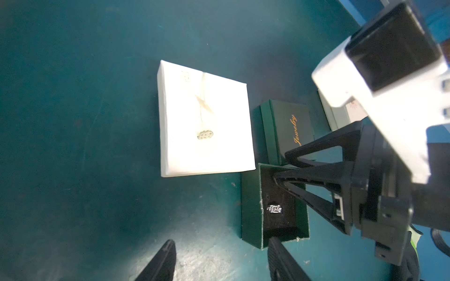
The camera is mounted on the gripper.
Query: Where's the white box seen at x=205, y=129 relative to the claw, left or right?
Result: left
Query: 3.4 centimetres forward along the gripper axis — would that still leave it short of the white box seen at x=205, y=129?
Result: yes
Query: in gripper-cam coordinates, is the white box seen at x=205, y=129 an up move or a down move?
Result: up
